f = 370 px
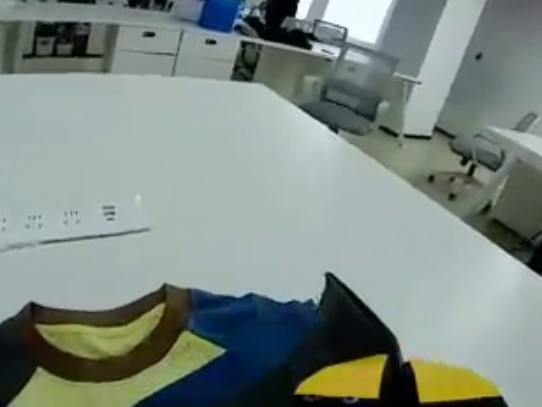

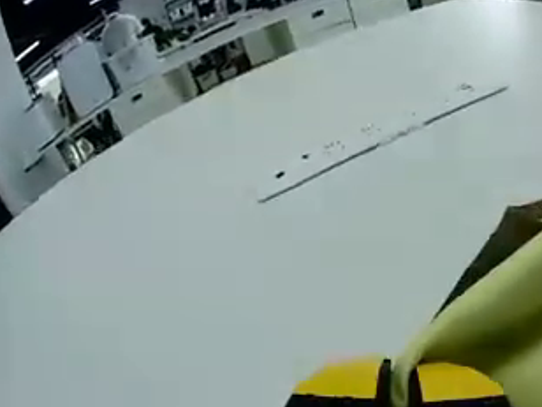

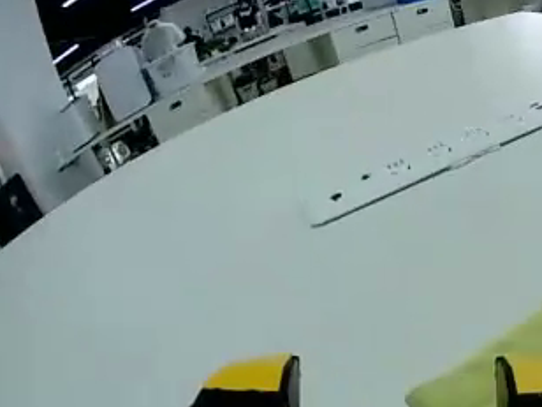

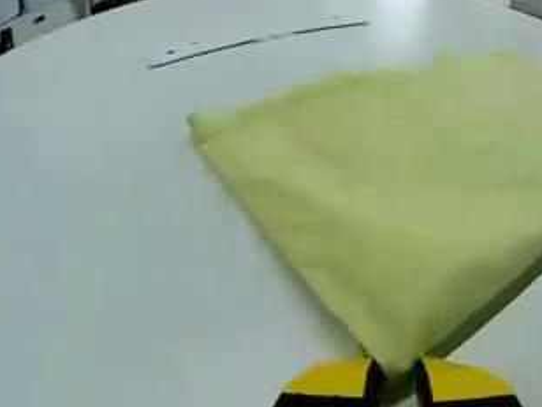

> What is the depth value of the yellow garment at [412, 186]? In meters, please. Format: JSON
{"answer_m": 0.19}
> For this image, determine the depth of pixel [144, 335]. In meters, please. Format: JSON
{"answer_m": 0.15}
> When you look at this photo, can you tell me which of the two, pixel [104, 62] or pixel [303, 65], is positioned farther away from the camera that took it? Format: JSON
{"answer": "pixel [104, 62]"}
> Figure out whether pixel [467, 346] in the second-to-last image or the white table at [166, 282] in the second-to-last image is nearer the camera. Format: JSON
{"answer": "pixel [467, 346] in the second-to-last image"}
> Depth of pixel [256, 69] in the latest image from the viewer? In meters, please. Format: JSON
{"answer_m": 0.35}
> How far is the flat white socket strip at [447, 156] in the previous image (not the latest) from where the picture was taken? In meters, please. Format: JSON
{"answer_m": 0.30}
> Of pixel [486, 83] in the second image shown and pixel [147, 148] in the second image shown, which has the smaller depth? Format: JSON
{"answer": "pixel [486, 83] in the second image shown"}
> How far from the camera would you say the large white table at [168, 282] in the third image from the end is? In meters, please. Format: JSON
{"answer_m": 0.32}
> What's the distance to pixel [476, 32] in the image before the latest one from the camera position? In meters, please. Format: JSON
{"answer_m": 0.67}
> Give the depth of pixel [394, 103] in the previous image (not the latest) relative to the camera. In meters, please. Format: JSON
{"answer_m": 0.46}
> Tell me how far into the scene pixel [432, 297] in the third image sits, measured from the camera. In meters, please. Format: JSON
{"answer_m": 0.19}
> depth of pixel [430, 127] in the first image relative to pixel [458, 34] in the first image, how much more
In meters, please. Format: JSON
{"answer_m": 0.62}
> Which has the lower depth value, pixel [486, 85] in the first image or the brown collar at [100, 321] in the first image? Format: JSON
{"answer": "brown collar at [100, 321] in the first image"}
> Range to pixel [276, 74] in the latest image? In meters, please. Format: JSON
{"answer_m": 0.33}
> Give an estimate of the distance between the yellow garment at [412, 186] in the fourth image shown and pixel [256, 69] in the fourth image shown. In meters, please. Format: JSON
{"answer_m": 0.22}
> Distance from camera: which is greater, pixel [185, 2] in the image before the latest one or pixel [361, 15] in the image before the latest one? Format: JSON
{"answer": "pixel [185, 2] in the image before the latest one"}
